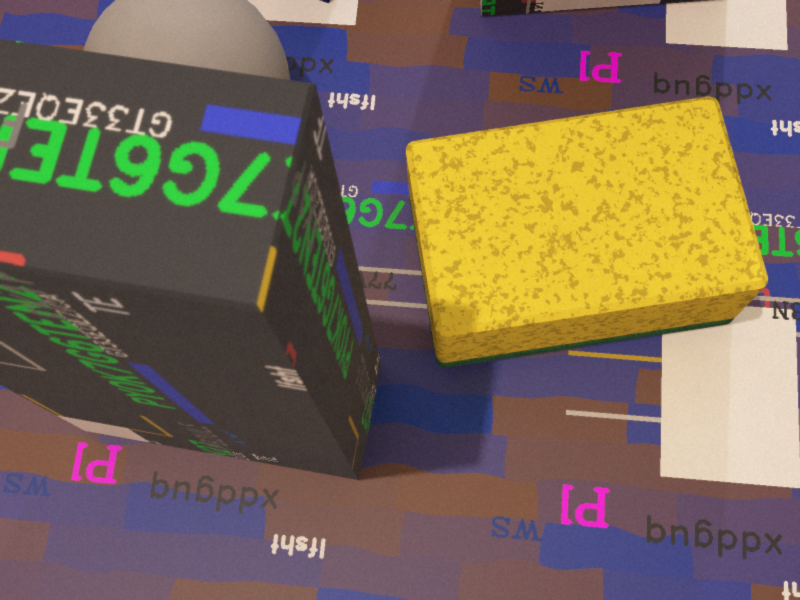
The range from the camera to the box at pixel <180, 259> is 148 millimetres.
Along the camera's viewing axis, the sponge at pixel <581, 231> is 296 millimetres out.
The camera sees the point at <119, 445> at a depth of 322 millimetres.
